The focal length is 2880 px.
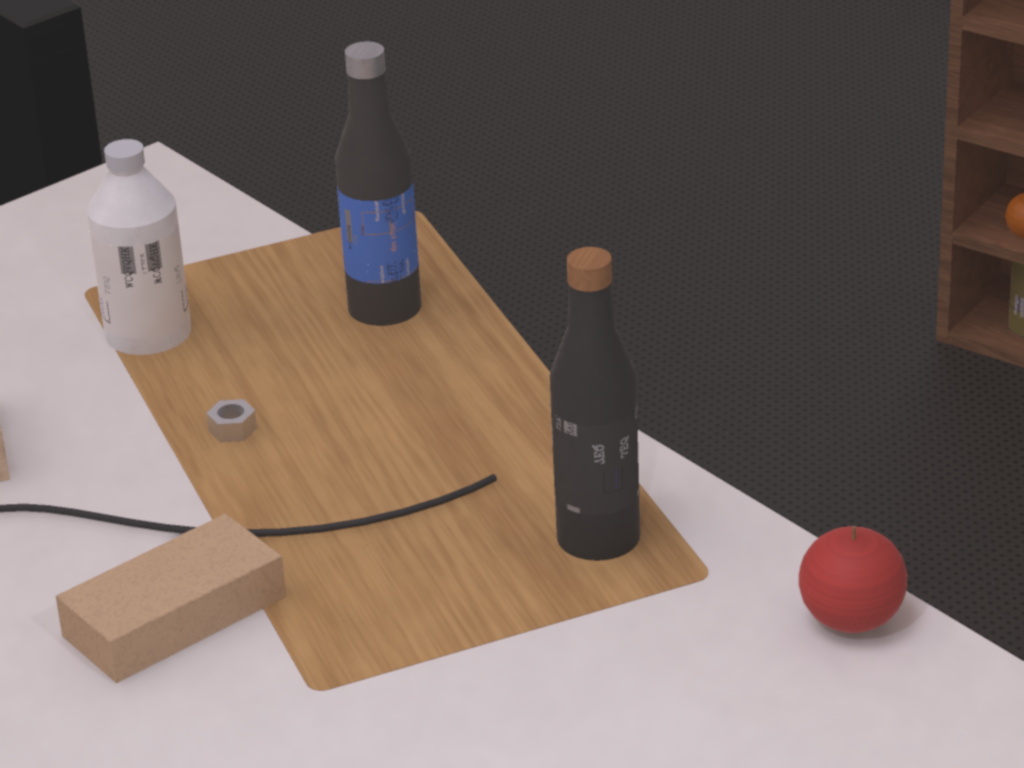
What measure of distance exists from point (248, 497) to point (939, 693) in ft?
1.767

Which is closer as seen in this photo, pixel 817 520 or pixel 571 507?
pixel 571 507

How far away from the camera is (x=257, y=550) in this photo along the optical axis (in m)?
2.005

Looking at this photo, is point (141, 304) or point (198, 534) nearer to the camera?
point (198, 534)

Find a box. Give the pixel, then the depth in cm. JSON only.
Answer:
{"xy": [171, 597], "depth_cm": 196.4}

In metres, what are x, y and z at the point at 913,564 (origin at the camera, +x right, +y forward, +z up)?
(0.491, 3.523, -0.221)

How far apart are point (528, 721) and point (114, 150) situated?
0.612 m

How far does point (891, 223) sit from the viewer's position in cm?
421.4

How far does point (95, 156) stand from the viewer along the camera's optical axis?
11.306 feet

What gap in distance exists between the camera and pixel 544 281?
4.120 meters

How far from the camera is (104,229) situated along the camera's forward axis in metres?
2.237

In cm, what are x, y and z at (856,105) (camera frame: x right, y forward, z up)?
(54.1, 452.6, 43.7)

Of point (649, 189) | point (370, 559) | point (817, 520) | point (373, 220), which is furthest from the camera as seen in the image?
point (649, 189)

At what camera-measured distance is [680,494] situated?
2104 millimetres

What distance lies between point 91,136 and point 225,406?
1302 mm

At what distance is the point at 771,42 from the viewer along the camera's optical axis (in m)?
4.722

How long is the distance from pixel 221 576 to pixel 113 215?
1.245 ft

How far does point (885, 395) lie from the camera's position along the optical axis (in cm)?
383.7
